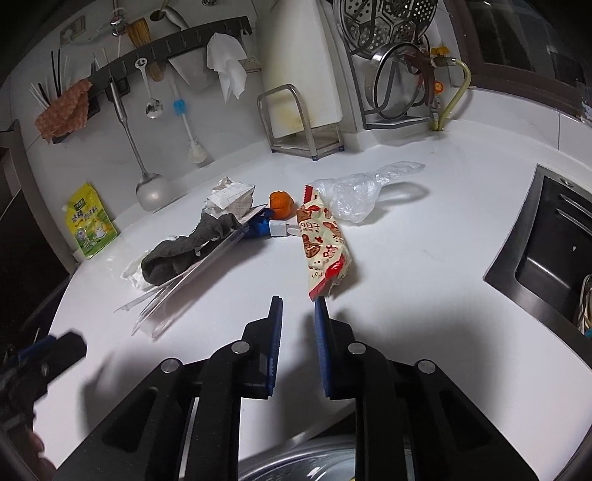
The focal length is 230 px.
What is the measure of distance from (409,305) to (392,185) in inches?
7.53

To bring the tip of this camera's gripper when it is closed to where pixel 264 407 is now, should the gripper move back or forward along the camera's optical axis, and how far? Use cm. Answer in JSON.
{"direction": "back", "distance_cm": 1.9}

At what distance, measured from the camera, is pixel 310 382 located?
118 millimetres

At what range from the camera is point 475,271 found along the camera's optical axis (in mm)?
140

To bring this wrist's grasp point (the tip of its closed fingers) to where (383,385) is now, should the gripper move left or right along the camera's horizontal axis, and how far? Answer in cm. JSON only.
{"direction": "right", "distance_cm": 2.6}

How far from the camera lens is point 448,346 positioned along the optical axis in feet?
0.35

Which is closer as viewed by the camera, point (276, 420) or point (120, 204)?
point (276, 420)

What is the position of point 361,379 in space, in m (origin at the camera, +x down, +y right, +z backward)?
(0.042, 0.021, -0.065)

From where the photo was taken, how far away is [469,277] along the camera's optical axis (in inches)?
5.42

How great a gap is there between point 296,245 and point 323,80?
29.5cm

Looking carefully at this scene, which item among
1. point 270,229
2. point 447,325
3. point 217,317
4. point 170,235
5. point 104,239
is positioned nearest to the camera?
point 447,325

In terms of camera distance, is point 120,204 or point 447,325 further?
point 120,204

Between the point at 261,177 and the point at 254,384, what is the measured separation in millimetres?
422

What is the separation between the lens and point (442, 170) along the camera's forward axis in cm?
28.5

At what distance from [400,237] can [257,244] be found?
14.7cm

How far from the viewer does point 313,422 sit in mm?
98

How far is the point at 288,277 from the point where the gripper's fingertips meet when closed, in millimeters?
66

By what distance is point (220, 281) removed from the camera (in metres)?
0.21

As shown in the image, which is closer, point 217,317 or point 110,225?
point 217,317

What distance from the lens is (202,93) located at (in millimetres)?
434

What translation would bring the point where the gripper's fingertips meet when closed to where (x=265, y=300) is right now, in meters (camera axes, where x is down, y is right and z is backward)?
(0.002, -0.027, -0.049)

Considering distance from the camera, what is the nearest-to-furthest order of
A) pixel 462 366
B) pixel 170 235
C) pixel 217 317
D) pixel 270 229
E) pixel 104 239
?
pixel 462 366 < pixel 217 317 < pixel 270 229 < pixel 170 235 < pixel 104 239

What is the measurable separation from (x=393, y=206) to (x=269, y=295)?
167 mm

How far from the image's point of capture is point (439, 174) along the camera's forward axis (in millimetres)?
276

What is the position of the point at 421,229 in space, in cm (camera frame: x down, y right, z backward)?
(-2.3, 12.0, -19.6)

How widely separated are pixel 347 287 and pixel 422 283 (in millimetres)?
58

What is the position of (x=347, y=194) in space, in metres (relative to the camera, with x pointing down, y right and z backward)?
(-0.055, 0.047, -0.207)
